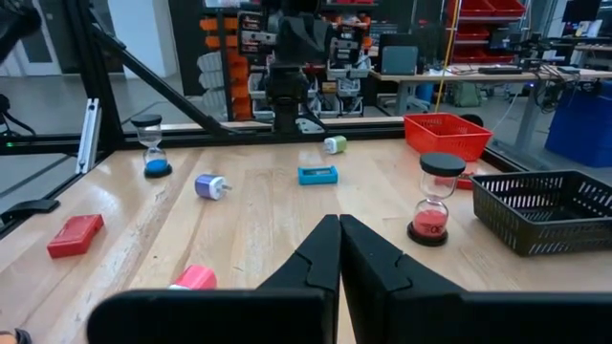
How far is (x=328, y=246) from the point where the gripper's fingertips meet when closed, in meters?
0.031

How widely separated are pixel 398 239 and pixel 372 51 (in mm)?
1957

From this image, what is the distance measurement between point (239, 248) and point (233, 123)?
1.535 ft

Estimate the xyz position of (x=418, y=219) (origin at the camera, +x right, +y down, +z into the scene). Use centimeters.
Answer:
(12.8, 5.3, 35.7)

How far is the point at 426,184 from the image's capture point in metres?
0.337

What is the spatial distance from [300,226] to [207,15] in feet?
7.450

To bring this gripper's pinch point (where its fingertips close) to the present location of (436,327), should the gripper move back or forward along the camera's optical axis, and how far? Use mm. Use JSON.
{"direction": "back", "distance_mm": 68}

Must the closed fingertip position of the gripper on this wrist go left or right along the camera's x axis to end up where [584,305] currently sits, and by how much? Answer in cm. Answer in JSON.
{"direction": "right", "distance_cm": 2.0}

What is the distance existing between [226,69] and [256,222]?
2.122 metres

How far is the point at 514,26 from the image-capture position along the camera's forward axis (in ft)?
11.901

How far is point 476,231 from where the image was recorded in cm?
37.4

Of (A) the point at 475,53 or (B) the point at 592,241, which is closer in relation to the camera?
(B) the point at 592,241

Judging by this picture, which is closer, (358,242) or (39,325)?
(358,242)

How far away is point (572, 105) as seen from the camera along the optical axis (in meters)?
2.395

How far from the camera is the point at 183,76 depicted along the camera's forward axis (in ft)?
11.641

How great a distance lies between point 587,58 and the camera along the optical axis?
12.915 ft

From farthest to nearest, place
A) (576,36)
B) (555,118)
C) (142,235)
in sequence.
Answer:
(576,36)
(555,118)
(142,235)

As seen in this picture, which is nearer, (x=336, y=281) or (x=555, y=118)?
(x=336, y=281)

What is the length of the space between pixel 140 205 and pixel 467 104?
3.890 m

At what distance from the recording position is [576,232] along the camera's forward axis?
12.36 inches

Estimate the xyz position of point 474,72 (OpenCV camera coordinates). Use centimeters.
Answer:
(115.9, -70.0, 213.3)

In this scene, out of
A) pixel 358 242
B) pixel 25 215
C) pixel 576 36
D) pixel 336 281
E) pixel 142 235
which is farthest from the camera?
pixel 576 36

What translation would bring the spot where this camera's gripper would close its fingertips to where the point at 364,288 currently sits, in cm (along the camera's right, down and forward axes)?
(0.3, 0.9, -3.6)

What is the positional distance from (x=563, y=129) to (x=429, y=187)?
2928 mm

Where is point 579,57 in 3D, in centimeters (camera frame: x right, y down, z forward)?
(351.5, -148.8, 396.2)

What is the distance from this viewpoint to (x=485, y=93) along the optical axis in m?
3.953

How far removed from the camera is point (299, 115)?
0.677 meters
